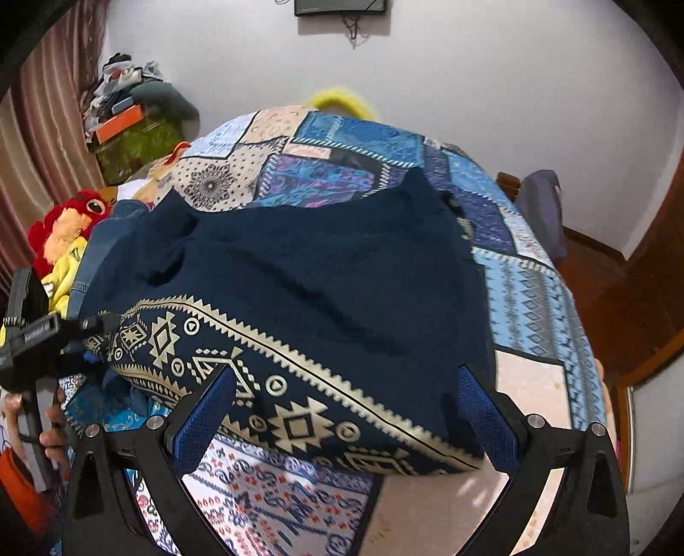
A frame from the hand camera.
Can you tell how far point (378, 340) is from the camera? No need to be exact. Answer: Approximately 15 centimetres.
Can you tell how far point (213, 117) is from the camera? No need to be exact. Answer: Approximately 114 centimetres.
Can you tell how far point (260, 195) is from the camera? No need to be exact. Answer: Approximately 39 centimetres.
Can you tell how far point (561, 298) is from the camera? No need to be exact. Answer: Approximately 23 centimetres.
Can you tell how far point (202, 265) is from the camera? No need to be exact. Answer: Approximately 20 centimetres.
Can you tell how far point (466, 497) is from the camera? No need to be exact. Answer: Approximately 11 centimetres.
